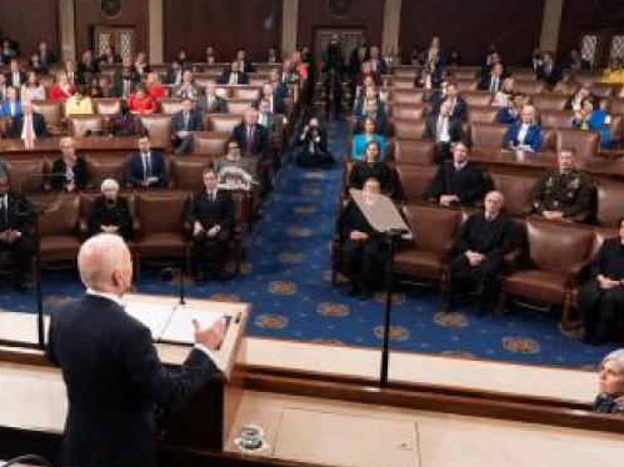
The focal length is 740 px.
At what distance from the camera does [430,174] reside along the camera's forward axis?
811cm

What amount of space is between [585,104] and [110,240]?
9.36 metres

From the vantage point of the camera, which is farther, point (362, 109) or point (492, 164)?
point (362, 109)

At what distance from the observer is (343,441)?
9.39ft

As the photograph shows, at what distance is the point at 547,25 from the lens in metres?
15.9

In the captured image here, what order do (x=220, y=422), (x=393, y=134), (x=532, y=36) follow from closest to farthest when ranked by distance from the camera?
(x=220, y=422) → (x=393, y=134) → (x=532, y=36)

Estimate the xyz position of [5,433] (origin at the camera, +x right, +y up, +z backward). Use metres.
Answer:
(-1.15, -0.76, -2.65)

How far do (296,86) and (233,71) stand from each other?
1.68 meters

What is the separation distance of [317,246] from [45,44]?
11.4 m

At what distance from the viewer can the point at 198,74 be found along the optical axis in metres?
15.3

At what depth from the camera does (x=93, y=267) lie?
228 centimetres

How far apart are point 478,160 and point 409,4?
29.0 feet

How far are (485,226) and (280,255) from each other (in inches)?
82.8

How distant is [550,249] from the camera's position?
6815 millimetres

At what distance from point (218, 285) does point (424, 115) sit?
514 centimetres

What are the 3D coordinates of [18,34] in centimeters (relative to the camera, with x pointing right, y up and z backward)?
(-714, 487, -1671)

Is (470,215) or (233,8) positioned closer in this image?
(470,215)

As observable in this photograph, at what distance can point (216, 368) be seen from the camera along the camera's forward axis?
2.49 m

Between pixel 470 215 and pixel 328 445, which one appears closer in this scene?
pixel 328 445

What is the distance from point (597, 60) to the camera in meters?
16.2

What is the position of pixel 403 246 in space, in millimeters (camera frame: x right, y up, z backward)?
(798, -106, -7151)

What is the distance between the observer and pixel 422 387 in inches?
128

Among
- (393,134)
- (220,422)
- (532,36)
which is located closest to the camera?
(220,422)
